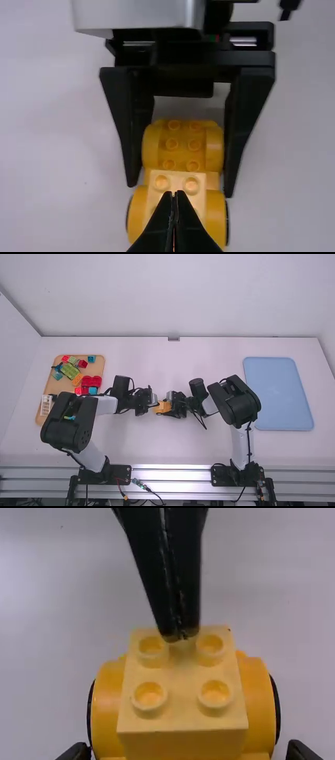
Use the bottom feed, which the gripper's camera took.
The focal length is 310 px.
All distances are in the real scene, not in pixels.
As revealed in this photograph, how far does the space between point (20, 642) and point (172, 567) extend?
11.4 cm

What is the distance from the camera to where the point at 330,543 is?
0.649 feet

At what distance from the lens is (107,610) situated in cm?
16.7

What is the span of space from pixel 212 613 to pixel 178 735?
0.093 meters

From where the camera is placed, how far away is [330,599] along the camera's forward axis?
0.162 m

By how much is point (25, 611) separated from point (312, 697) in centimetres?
15.1

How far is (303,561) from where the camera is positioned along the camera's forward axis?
0.186 m

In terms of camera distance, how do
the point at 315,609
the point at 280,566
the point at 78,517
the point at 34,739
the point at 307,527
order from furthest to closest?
the point at 78,517, the point at 307,527, the point at 280,566, the point at 315,609, the point at 34,739

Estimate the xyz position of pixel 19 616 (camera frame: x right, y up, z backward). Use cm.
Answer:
(-7.9, 0.9, -16.8)

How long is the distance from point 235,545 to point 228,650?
13.2 cm

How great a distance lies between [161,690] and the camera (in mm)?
80

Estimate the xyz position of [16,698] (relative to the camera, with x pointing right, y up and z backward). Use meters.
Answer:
(-0.064, -0.028, -0.133)

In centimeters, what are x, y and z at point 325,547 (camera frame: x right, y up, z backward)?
(10.3, 5.7, -19.5)

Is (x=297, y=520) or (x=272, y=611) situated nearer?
(x=272, y=611)

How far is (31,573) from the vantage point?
193mm

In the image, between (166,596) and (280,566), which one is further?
(280,566)

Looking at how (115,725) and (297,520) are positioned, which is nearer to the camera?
(115,725)

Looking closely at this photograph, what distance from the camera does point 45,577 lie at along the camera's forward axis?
0.190 meters

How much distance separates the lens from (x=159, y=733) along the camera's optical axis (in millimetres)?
76

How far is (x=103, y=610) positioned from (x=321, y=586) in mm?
123

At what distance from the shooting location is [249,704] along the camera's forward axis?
0.091 meters

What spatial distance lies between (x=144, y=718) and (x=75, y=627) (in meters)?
0.095

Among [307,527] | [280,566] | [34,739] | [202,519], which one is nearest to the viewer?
[202,519]
